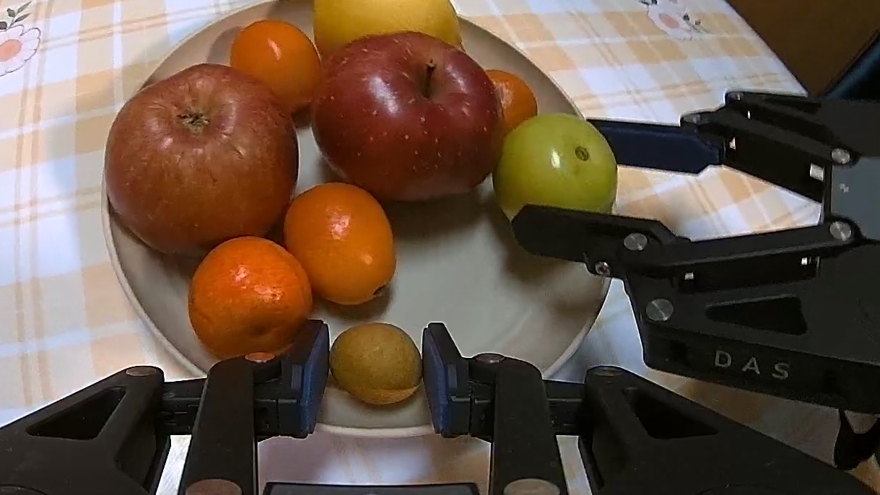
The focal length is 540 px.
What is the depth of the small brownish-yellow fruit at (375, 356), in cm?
16.1
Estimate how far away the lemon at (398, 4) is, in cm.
22.1
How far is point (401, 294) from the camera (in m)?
0.20
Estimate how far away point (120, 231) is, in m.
0.17
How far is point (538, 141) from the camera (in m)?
0.18
